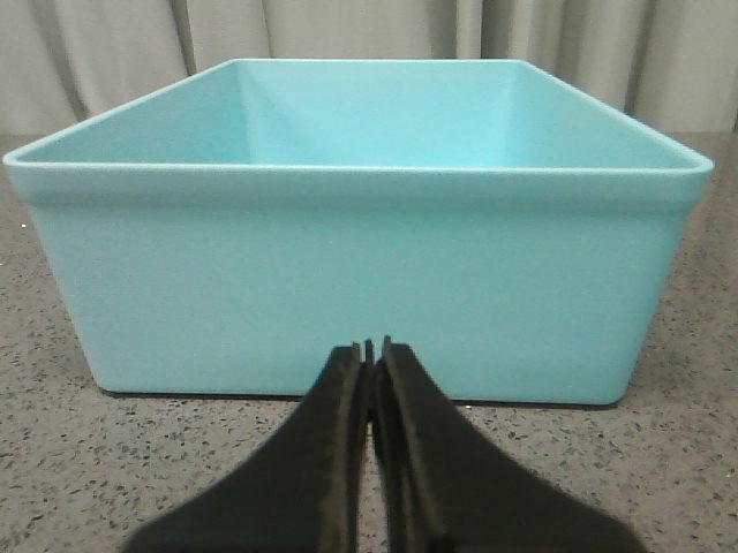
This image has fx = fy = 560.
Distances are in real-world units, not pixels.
Checking: how far is the point at (x=435, y=480) from the point at (x=141, y=436)?
Approximately 0.185 m.

Is the point at (x=416, y=227) more in the foreground than the point at (x=158, y=394)? True or false?
True.

Can you tell if the point at (x=140, y=385) is more than 0.11 m away from the camera? True or false?
True.

What's the camera depth reading for the point at (x=59, y=73)?
Approximately 0.653 m.

quick check: the point at (x=141, y=436) or the point at (x=435, y=480) closer to cam?
The point at (x=435, y=480).

What's the camera depth reading for the point at (x=280, y=445)?
Approximately 0.078 m.

